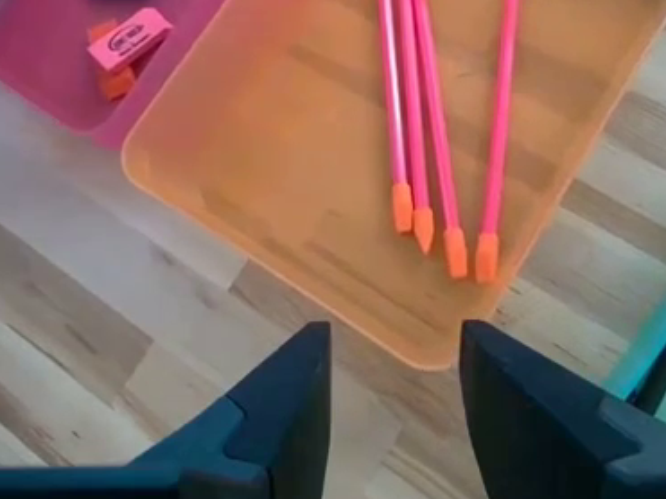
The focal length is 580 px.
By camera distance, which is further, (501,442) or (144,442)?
(144,442)

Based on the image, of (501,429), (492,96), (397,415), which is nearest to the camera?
(501,429)

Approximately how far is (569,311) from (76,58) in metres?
0.337

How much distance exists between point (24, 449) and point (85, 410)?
4.1 centimetres

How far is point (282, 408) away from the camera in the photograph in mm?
71

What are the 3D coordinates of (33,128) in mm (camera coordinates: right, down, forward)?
(-191, -77, 371)

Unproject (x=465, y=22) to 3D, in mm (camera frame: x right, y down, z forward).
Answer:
(77, -132, 333)

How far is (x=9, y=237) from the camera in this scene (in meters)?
0.357

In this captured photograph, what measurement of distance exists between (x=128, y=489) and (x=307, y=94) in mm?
325

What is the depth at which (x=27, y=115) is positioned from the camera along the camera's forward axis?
1.228 feet

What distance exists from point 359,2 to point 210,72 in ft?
0.343

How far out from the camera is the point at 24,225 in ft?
1.171

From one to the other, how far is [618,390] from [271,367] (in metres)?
0.237

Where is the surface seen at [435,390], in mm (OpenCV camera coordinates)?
(52, 72, 295)

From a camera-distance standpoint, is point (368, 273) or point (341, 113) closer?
point (368, 273)

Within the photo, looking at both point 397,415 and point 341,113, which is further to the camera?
point 341,113

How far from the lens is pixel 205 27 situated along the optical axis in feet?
0.960

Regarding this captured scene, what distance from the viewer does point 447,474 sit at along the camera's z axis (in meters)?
0.285

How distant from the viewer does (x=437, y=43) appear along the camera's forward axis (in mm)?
334

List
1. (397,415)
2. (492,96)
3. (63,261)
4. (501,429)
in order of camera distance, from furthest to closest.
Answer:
(63,261), (492,96), (397,415), (501,429)

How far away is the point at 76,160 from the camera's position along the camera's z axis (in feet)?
1.183

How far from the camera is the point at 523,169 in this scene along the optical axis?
0.310 meters

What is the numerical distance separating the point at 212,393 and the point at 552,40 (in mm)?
271
